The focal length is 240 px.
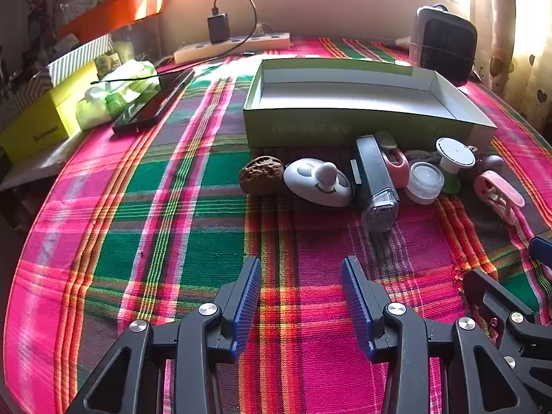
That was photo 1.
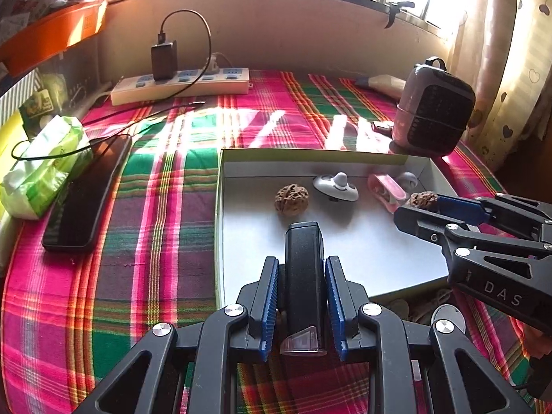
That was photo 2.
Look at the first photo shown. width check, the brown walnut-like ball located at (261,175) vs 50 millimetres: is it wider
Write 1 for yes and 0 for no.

0

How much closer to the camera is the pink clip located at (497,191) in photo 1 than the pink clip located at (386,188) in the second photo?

86 millimetres.

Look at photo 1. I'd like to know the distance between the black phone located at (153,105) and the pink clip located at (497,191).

401 millimetres.

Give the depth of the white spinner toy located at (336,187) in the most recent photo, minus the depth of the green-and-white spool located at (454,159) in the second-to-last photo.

72 millimetres.

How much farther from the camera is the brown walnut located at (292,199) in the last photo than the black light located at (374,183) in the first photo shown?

61 millimetres.

